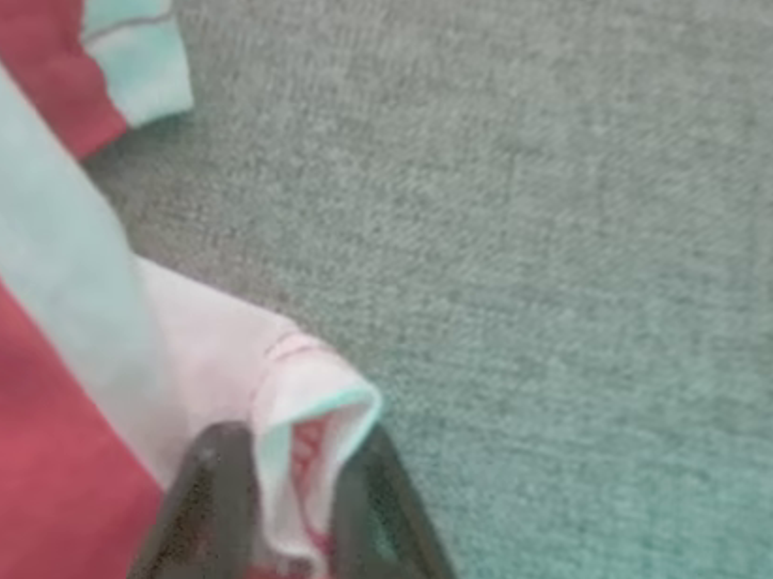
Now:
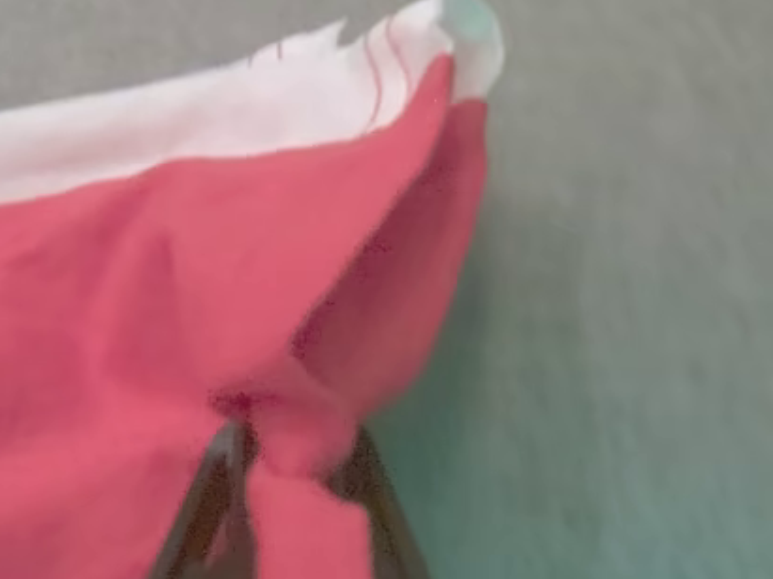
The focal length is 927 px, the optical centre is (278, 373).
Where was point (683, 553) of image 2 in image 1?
out of view
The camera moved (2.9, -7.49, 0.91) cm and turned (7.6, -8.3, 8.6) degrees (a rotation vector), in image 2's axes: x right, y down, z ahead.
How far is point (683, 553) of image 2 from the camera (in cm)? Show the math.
Same point in image 1: out of view, so can't triangulate
Estimated depth ~ 11.1 cm
